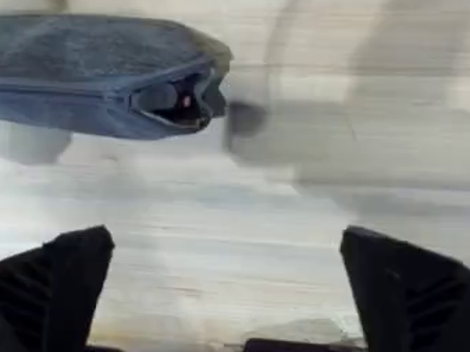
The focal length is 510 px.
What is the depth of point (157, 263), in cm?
47.2
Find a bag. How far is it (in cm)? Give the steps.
Location: (109, 75)
Edge pixels: (54, 127), (65, 15)
Size in pixels = √((65 - 54)² + (127 - 15)²) = 113 px
Real size ≈ 8.1 cm
Distance from the camera = focal length · real size / size in pixels = 510 · 8.1 / 113 = 36.6 cm
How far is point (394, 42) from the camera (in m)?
0.374
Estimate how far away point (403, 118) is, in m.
0.391
